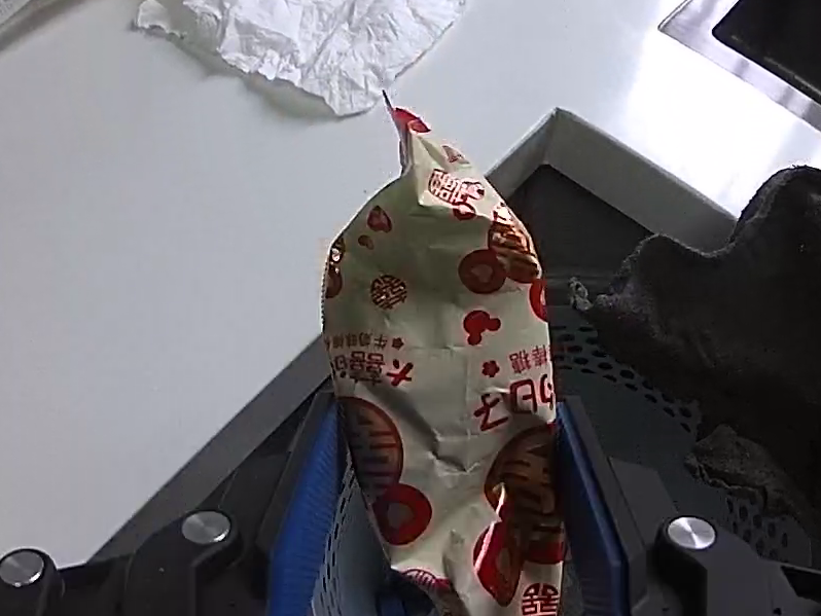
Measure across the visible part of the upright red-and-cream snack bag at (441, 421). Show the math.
Real span ≈ 3.9 cm
Edges: (345, 432), (556, 410)
Span in the image = √((556 − 345)² + (432 − 410)²) = 212 px
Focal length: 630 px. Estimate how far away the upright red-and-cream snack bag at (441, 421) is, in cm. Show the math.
Depth = focal length × real span ÷ span in the image = 630 × 3.9 ÷ 212 = 11.6 cm
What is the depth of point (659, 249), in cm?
17.7
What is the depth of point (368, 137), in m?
0.25
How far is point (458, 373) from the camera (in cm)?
10.9
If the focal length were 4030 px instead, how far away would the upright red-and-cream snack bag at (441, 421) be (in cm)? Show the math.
Depth = focal length × real span ÷ span in the image = 4030 × 3.9 ÷ 212 = 74.1 cm
